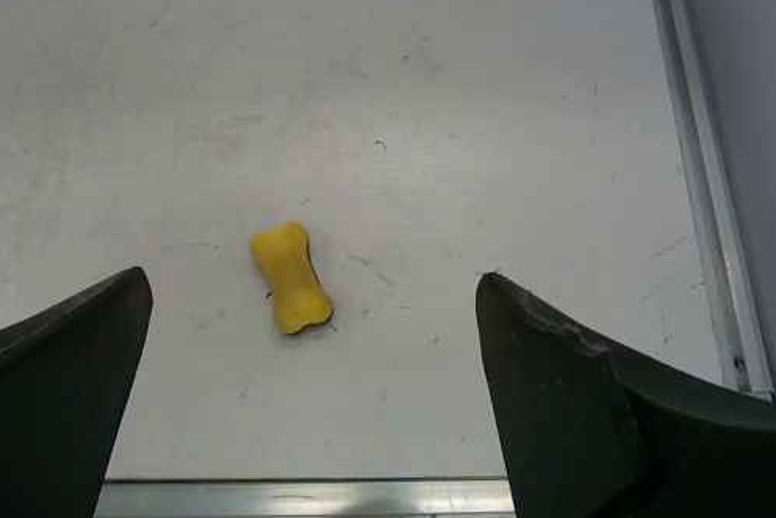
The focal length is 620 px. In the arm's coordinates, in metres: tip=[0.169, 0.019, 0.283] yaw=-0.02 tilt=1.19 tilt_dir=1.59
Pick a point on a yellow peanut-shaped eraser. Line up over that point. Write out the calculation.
Yellow peanut-shaped eraser: at (302, 302)
Spot straight below the gripper: (362, 364)
Error right in the picture ≈ -0.038 m
Error up in the picture ≈ 0.037 m
Picture right, in the arm's axes = (cos(yaw), sin(yaw)) = (cos(-0.02), sin(-0.02)) = (1.000, -0.020)
Picture up, in the arm's axes = (-sin(yaw), cos(yaw)) = (0.020, 1.000)
Move = error right × picture right + error up × picture up = -0.038 × (1.000, -0.020) + 0.037 × (0.020, 1.000) = (-0.037, 0.038) m
Goal = tip + move = (0.169, 0.019) + (-0.037, 0.038) = (0.132, 0.057) m
Length of the move = √((-0.037)² + 0.038²) = 0.053 m
Lined up already (within 0.02 m)? 0.053 ≥ 0.02, so no
